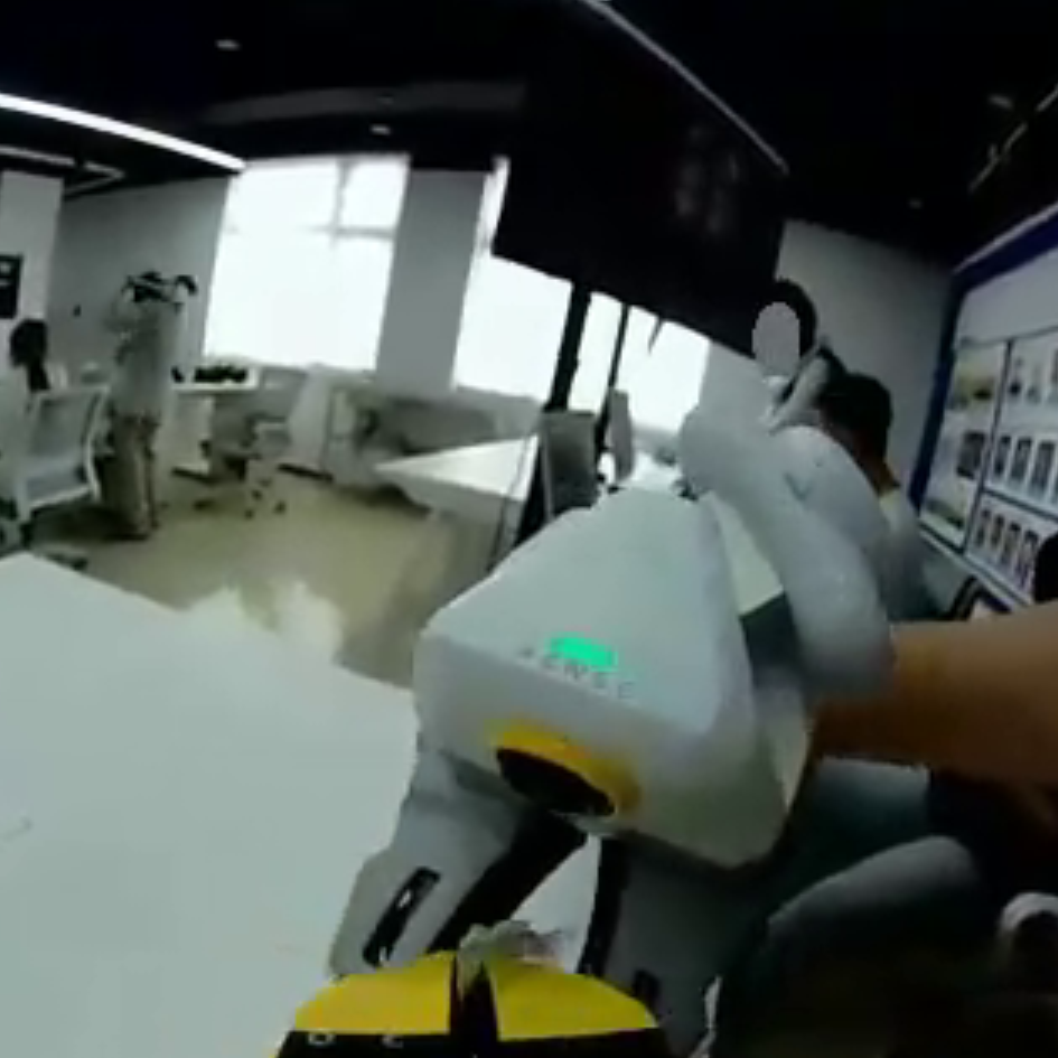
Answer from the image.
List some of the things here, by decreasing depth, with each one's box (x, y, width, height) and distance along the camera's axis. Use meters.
- white desk: [158, 369, 104, 108]; 4.341 m
- white desk: [376, 437, 403, 174]; 2.252 m
- black wall-mounted screen: [494, 17, 292, 332]; 0.705 m

